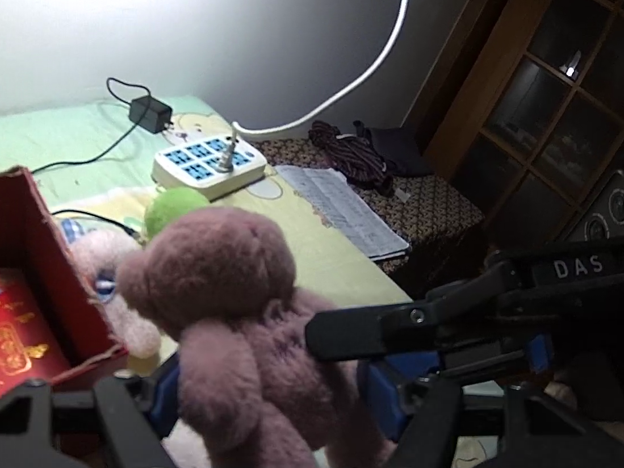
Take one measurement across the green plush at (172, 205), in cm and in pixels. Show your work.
True size ~ 6.3 cm
Opposite edges: (144, 223), (197, 191)
Apparent size = sqrt((197 - 144)**2 + (223 - 191)**2) = 62 px
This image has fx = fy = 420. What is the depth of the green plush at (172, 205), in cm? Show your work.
Distance from the camera = focal length * true size / apparent size = 420 * 6.3 / 62 = 42.7 cm
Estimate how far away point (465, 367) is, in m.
0.190
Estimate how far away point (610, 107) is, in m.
1.042
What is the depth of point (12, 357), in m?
0.254
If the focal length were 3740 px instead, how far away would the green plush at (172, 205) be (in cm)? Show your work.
Distance from the camera = focal length * true size / apparent size = 3740 * 6.3 / 62 = 380.0 cm
